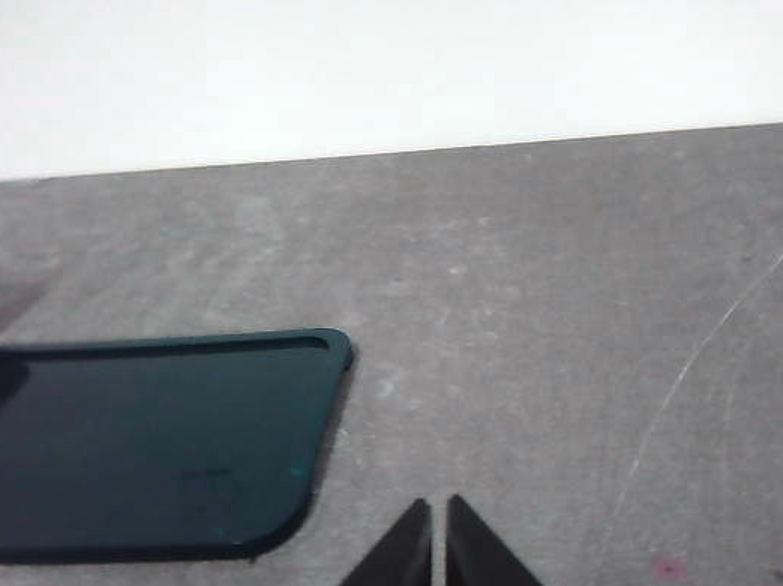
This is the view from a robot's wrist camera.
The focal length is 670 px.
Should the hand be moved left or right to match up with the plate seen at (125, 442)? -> Left
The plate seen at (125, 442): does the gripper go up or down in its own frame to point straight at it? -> Down
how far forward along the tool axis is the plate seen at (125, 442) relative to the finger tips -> Approximately 19.3cm
